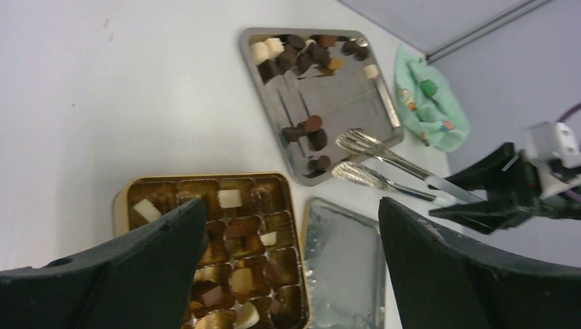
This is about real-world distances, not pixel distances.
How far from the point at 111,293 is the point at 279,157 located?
0.36 metres

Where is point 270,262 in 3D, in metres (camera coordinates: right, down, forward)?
(-0.028, 0.111, 0.336)

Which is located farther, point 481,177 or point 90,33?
point 481,177

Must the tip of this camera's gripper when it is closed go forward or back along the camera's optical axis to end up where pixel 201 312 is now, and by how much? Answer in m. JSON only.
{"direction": "forward", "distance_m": 0.129}

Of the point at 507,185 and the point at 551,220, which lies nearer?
the point at 507,185

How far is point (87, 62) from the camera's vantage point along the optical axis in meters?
0.30

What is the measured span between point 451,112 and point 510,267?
748 millimetres

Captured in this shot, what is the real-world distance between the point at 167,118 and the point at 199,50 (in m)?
0.11

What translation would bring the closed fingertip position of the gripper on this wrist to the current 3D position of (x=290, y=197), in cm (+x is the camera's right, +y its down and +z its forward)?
(-0.3, 1.9, 20.6)

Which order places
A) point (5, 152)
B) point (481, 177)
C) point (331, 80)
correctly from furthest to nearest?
point (331, 80) > point (481, 177) > point (5, 152)

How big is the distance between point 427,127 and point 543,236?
385 mm

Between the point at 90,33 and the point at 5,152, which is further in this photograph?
the point at 90,33

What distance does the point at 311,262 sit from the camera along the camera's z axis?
41.9 cm

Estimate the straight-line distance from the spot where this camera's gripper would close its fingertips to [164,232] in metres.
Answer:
0.07

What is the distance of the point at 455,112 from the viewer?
2.344 feet

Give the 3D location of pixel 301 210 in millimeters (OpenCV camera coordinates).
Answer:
(10, 65, 434)

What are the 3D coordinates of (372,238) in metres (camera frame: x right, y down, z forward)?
(0.133, 0.125, 0.511)

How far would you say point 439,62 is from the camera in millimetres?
909

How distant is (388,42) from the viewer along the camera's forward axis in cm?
74.1

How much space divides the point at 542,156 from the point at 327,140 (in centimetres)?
28.8

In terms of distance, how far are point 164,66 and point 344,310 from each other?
1.353ft

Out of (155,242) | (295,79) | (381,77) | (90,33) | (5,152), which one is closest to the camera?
(155,242)

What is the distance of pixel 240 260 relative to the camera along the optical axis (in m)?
0.32

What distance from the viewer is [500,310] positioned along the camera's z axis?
6.1 centimetres

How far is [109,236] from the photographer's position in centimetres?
28.0

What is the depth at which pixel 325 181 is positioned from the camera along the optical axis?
0.48 metres

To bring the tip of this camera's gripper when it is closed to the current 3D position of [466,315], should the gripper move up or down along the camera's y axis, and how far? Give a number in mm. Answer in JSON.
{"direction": "down", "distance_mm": 19}
